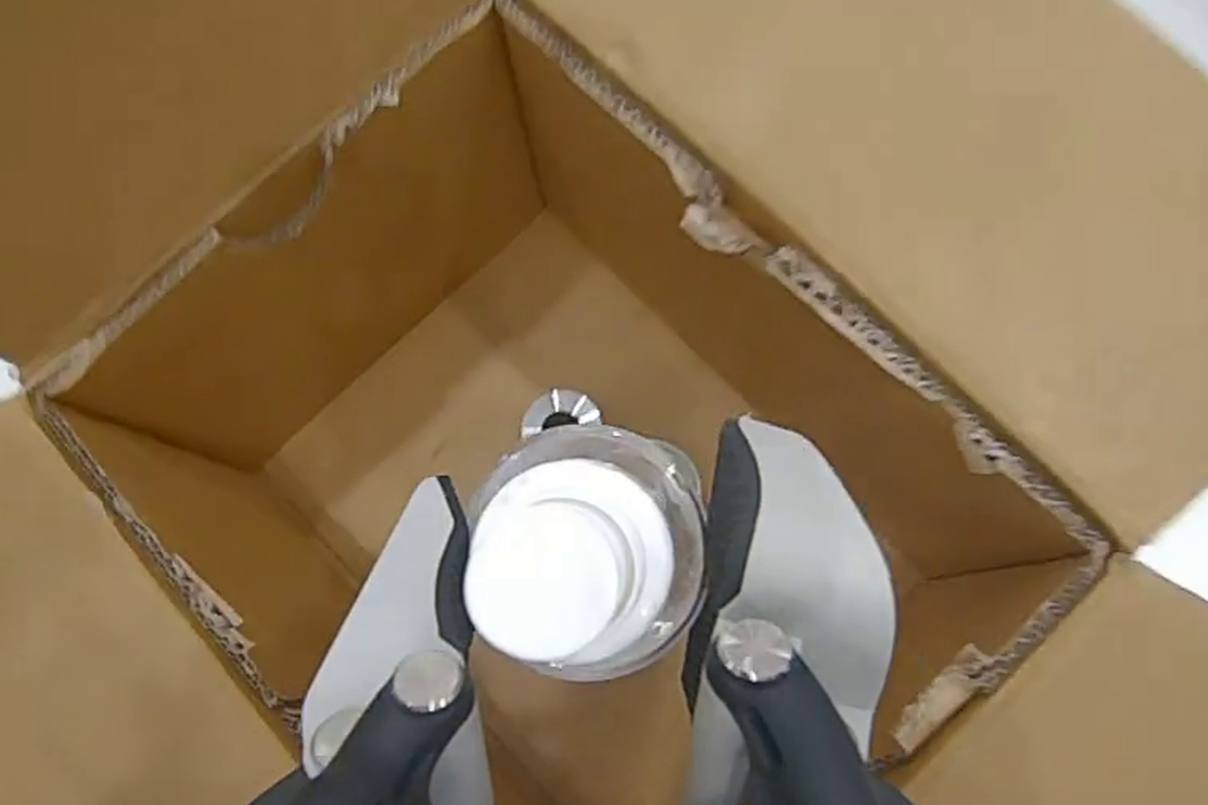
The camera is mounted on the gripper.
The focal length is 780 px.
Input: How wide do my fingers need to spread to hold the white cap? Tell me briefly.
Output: 25 mm
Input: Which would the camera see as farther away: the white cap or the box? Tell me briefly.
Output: The farther one is the box.
